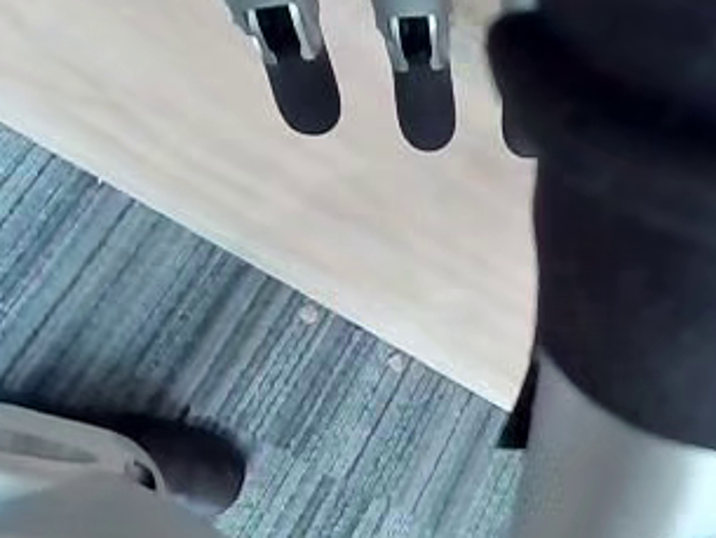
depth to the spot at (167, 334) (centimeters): 59
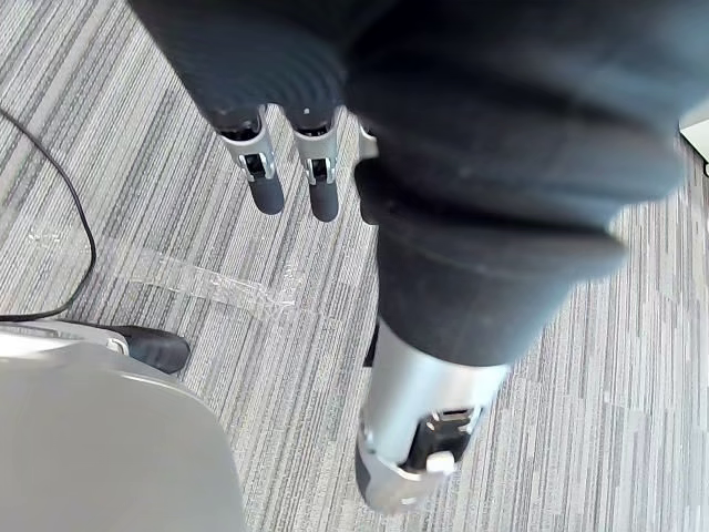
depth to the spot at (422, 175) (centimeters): 5
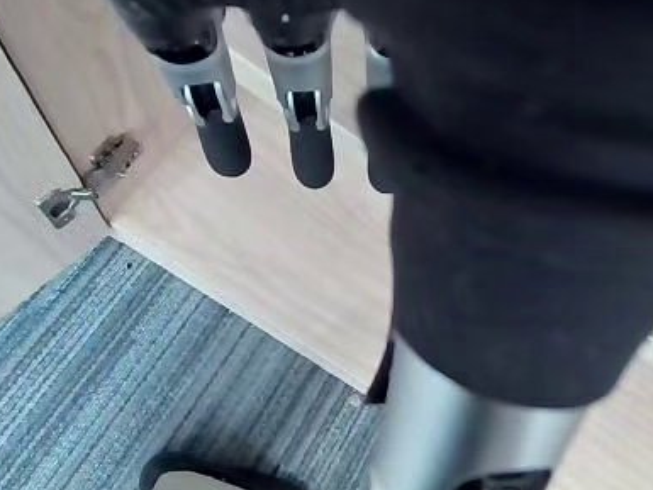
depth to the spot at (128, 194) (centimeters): 56
